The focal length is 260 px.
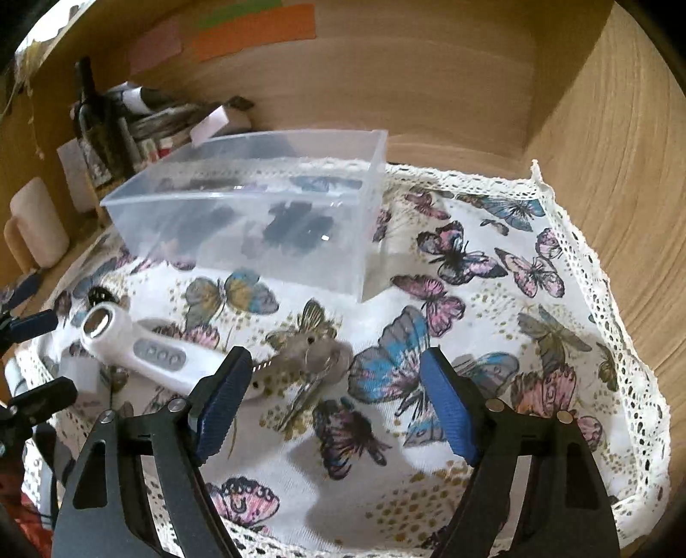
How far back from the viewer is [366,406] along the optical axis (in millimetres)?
128

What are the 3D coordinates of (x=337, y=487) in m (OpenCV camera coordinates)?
(0.000, 0.094, 0.096)

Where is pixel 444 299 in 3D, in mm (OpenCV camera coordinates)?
(76, 11, 176)

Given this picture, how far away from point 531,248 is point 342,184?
22.8cm

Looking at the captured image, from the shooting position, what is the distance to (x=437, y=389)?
9.2cm

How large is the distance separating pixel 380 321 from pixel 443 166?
31.4 cm

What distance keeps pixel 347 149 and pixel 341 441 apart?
27.8 centimetres

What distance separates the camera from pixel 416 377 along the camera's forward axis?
0.138 metres

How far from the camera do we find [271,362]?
0.482 feet

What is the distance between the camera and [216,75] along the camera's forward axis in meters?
0.299

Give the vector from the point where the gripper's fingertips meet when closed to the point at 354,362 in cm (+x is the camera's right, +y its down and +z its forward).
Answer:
(0.9, 0.8, 1.8)

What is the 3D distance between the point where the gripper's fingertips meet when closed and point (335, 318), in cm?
4.2

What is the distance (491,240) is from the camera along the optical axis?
221mm

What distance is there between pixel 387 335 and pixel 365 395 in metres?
0.041

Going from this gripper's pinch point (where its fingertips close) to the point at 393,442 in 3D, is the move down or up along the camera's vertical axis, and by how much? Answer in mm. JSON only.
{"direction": "down", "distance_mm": 41}

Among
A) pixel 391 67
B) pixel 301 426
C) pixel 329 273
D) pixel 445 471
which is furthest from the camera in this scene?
pixel 391 67

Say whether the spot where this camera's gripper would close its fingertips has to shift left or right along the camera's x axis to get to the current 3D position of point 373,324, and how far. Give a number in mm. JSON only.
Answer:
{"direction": "right", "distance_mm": 22}

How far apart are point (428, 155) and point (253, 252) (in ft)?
1.038

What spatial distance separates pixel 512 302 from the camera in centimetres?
15.7

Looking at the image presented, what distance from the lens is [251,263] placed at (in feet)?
0.610

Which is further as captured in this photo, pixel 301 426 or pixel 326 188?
pixel 326 188

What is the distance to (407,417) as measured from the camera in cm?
12.1

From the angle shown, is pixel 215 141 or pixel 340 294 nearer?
pixel 340 294

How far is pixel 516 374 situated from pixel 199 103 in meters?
0.543

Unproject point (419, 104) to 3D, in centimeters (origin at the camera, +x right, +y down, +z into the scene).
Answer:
(11.7, -25.5, 30.0)

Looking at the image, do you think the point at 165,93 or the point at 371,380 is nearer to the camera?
the point at 371,380

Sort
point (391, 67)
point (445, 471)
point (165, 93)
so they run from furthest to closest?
point (165, 93), point (391, 67), point (445, 471)
